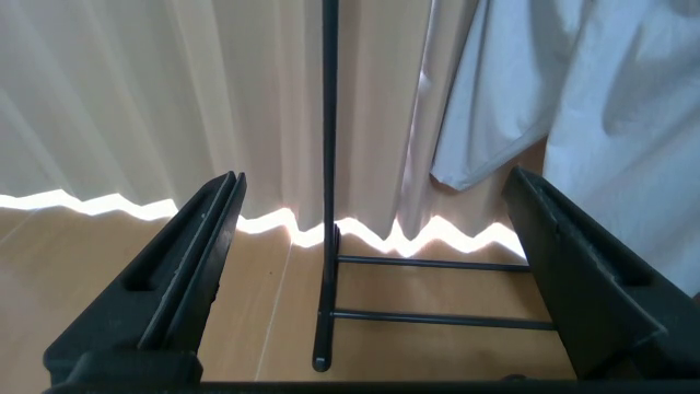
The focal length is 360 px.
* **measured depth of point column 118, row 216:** 110.0 cm.
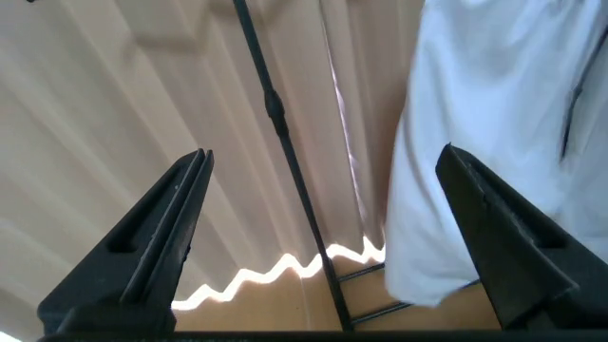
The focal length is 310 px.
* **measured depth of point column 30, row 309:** 114.1 cm.
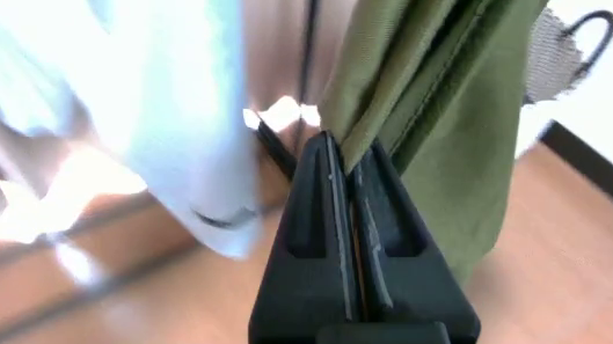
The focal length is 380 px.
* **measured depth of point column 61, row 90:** 62.7 cm.
